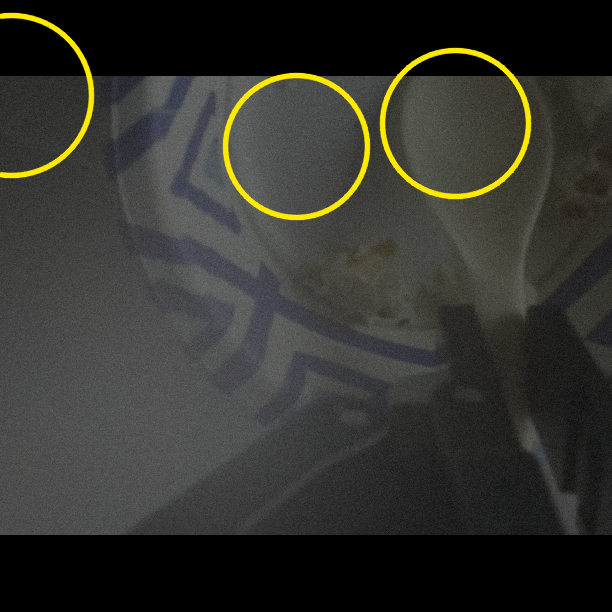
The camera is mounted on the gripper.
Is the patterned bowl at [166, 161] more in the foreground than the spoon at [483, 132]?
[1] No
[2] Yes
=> 2
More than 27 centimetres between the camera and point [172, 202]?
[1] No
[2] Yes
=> 1
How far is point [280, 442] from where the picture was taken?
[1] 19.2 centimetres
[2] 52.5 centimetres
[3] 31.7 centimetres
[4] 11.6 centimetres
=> 4
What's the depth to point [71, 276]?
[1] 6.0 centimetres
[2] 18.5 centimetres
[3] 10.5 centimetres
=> 2
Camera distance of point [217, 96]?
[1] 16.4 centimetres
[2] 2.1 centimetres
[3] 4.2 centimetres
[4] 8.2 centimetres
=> 1
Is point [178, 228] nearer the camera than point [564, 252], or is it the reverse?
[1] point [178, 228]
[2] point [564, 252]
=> 1
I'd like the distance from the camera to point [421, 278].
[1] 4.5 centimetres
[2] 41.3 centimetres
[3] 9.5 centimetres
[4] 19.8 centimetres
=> 4
